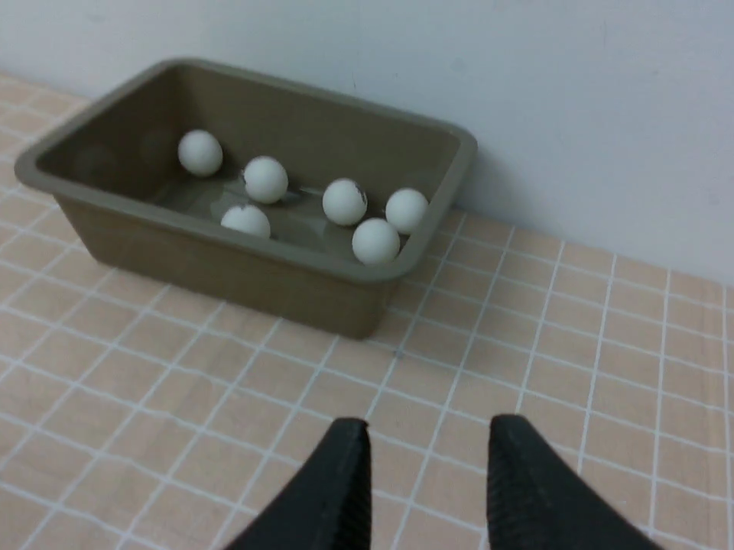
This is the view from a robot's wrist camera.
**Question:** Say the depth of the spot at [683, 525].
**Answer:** 42.1cm

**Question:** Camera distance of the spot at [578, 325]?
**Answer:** 55.5cm

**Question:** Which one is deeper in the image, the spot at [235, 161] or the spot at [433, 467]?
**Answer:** the spot at [235, 161]

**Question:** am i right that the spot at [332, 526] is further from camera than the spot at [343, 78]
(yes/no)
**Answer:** no

